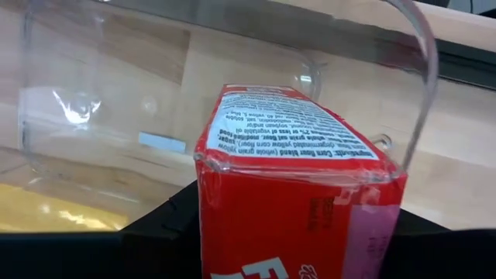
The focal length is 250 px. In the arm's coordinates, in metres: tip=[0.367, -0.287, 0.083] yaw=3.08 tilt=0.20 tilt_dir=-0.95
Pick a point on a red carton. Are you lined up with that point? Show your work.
Red carton: at (294, 202)
Where the gripper would land: (270, 182)
Error right in the image ≈ 0.007 m
Error up in the image ≈ 0.016 m (measured parallel to the ground, though from here the point appears below the landing spot)
Image right, in the arm's axes = (cos(yaw), sin(yaw)) = (cos(3.08), sin(3.08)) = (-0.998, 0.062)
Image up, in the arm's axes = (-sin(yaw), cos(yaw)) = (-0.062, -0.998)
Move = error right × image right + error up × image up = 0.007 × (-0.998, 0.062) + 0.016 × (-0.062, -0.998) = (-0.008, -0.016) m
Goal = tip + move = (0.367, -0.287) + (-0.008, -0.016) = (0.359, -0.303) m
Distance to move = √((-0.008)² + (-0.016)²) = 0.018 m
Lined up (within 0.02 m)? 0.018 < 0.02, so yes
